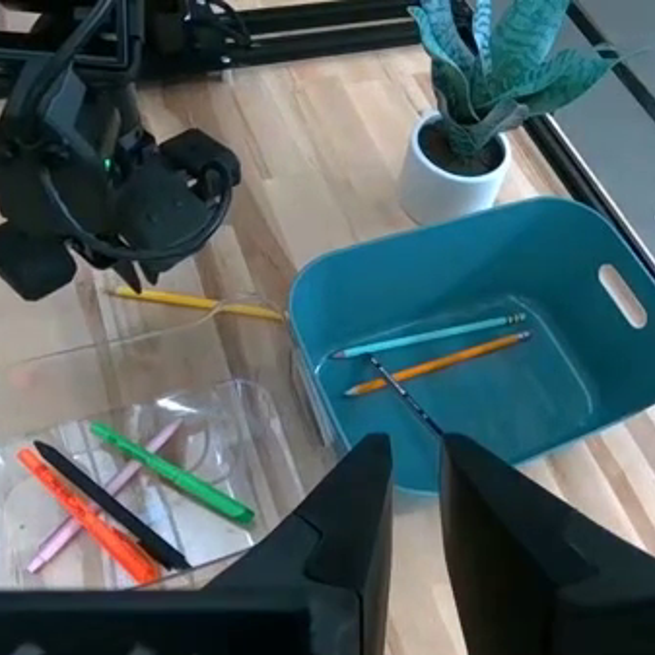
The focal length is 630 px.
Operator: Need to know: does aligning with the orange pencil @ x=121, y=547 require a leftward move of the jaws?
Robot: yes
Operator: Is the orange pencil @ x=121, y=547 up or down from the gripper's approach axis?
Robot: It's down.
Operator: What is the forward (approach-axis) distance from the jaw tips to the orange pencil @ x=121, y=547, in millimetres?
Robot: 272 millimetres from the fingertips.
